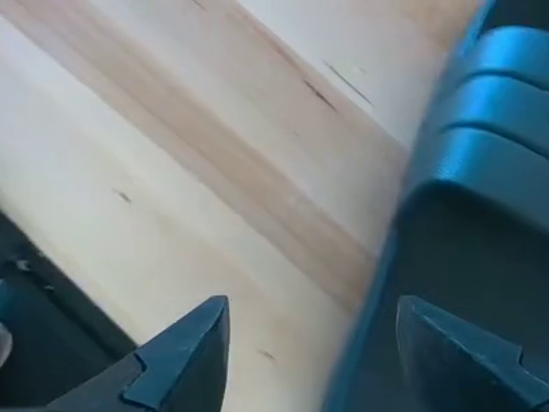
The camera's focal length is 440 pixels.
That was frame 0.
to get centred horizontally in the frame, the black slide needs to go left.
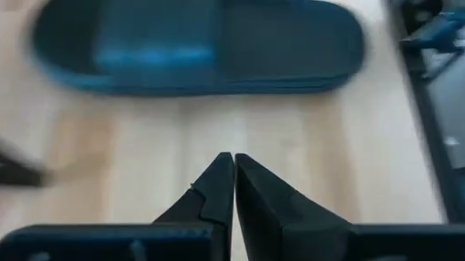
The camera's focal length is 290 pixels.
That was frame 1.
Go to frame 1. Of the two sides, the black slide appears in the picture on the left.
